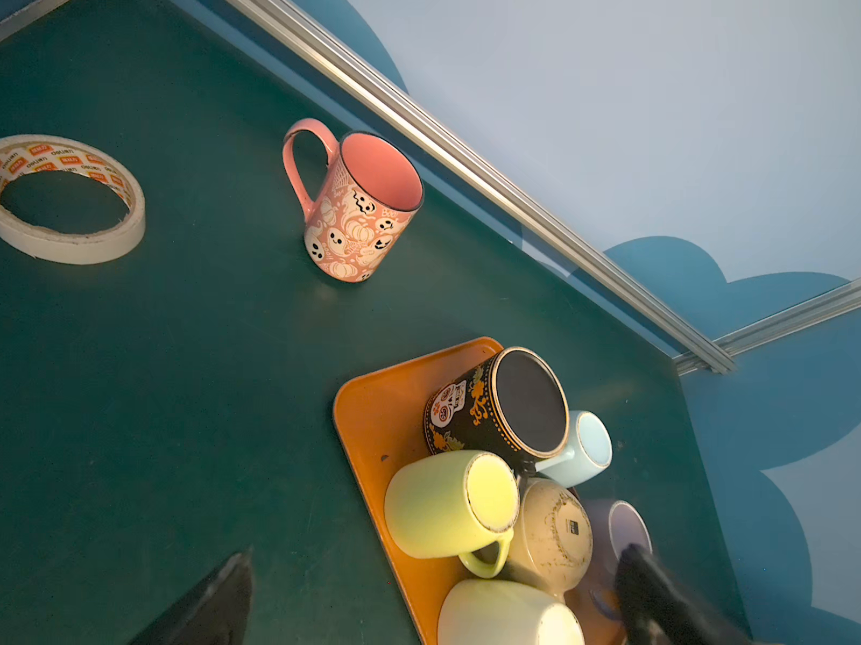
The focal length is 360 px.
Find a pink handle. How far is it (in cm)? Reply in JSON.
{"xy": [308, 124], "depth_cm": 31.3}
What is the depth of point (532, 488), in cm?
34.6
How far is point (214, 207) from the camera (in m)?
0.352
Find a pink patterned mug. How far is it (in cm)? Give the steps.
Location: (361, 211)
Edge pixels: (304, 239), (377, 136)
Apparent span = sqrt((377 - 304)^2 + (239 - 136)^2) = 126 px
Physical span ≈ 12.1 cm
Distance = focal length * physical span / apparent span = 360 * 12.1 / 126 = 34.6 cm
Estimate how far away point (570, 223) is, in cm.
62.7
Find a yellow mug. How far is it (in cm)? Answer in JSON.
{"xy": [451, 495], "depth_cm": 26.8}
